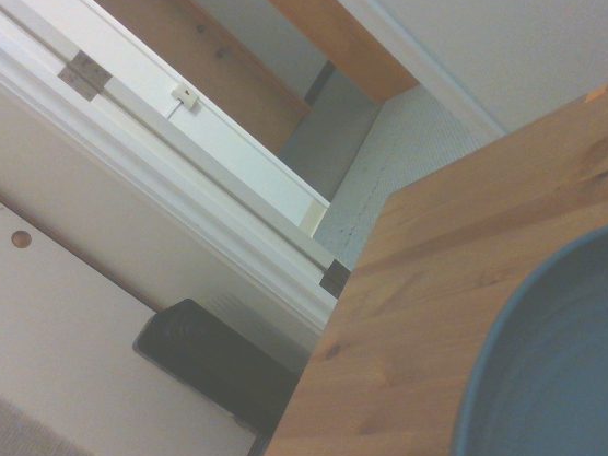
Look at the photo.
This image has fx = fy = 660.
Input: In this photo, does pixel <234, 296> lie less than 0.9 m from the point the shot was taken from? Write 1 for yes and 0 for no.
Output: 0
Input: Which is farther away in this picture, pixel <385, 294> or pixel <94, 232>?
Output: pixel <94, 232>
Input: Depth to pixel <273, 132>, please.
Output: 5.30 m
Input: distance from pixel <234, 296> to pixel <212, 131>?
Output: 1.49 m
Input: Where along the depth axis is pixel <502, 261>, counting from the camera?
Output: 0.57 m
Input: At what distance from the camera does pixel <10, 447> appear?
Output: 0.59 m
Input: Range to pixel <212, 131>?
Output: 3.26 m
